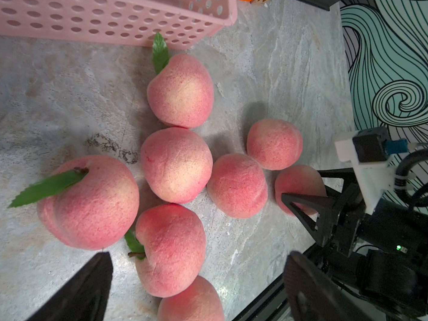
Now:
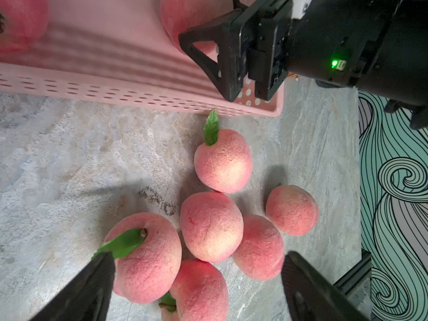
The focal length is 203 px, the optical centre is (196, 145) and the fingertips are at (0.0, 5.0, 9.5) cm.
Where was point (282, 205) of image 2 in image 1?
[260, 139]
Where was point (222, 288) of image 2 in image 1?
[194, 225]
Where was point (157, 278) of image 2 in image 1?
[101, 214]
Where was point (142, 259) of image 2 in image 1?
[78, 196]
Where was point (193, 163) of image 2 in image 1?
[148, 102]
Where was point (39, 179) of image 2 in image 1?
out of view
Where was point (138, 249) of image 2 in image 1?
[73, 187]
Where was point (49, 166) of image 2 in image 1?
out of view
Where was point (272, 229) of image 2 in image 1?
[248, 161]
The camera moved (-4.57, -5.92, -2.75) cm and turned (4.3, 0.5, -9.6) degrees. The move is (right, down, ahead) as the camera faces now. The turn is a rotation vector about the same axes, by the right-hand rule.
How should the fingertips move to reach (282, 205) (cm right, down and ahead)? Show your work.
In image 1: (260, 139)
Lens distortion: small, but non-square pixels can throw off triangulation
Estimated depth ≈ 31.5 cm
Right of the camera ≈ 13.3 cm
Down from the camera ≈ 8.8 cm
Offset = (right, down, depth) − fingertips = (13.3, 8.8, 31.5) − (0.0, 5.0, 9.5) = (13.3, 3.8, 22.0) cm
Is that point where the fingertips would close? no
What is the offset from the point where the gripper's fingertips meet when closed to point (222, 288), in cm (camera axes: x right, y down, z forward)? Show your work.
In image 1: (194, 225)
Lens distortion: small, but non-square pixels can throw off triangulation
Estimated depth ≈ 22.4 cm
Right of the camera ≈ 2.9 cm
Down from the camera ≈ 14.8 cm
Offset = (right, down, depth) − fingertips = (2.9, 14.8, 22.4) − (0.0, 5.0, 9.5) = (2.9, 9.8, 12.9) cm
Is that point where the fingertips would close? no
